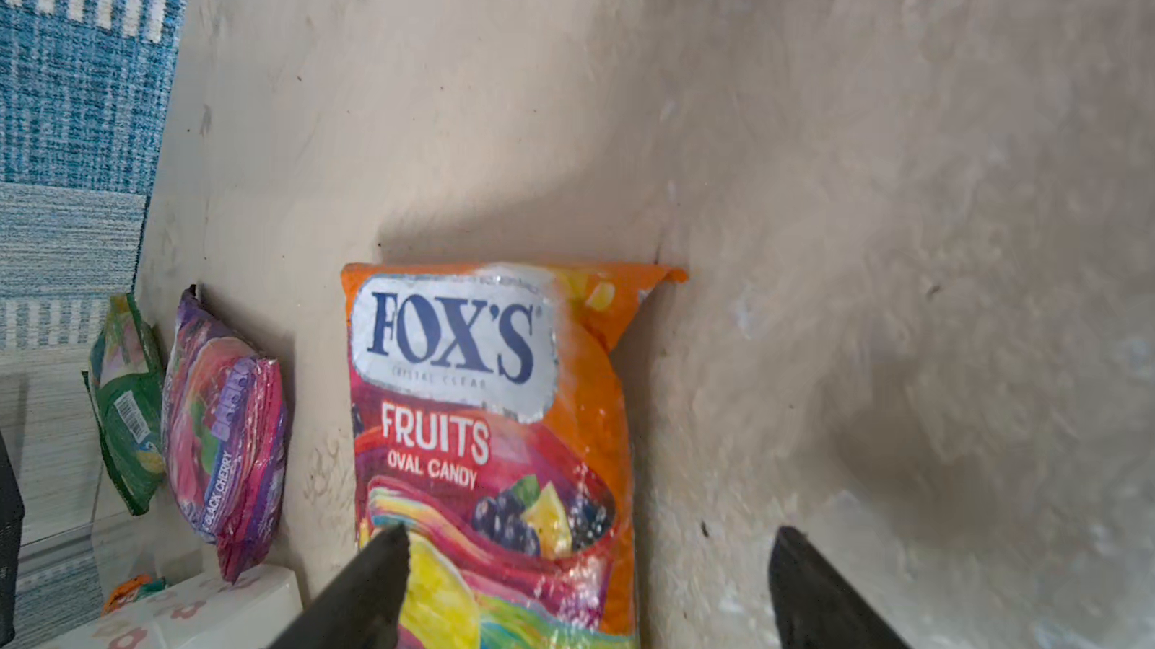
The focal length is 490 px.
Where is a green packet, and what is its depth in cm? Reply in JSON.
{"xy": [120, 380], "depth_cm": 37.4}
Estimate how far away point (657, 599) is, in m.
0.136
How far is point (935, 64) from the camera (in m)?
0.093
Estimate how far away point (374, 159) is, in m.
0.204
